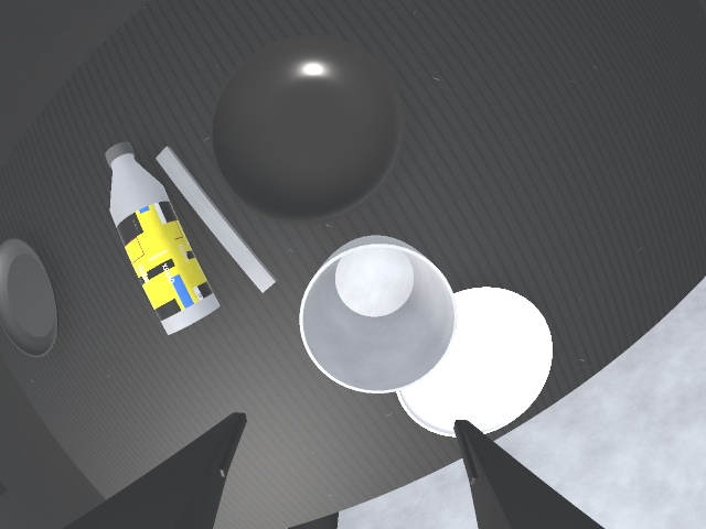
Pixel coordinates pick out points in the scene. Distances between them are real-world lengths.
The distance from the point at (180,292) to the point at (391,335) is 7.6 inches.
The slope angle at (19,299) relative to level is 0°.
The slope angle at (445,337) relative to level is 89°.
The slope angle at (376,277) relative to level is 0°.
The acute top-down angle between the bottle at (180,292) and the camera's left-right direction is 64°.
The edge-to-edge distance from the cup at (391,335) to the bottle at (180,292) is 4.2 inches.
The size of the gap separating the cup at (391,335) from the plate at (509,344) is 0.5 inches.
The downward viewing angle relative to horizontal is 80°.
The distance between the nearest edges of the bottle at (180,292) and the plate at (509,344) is 7.0 inches.
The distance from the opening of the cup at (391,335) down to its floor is 5.1 inches.
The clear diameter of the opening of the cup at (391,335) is 3.6 inches.
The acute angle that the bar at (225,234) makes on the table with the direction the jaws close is 48°.
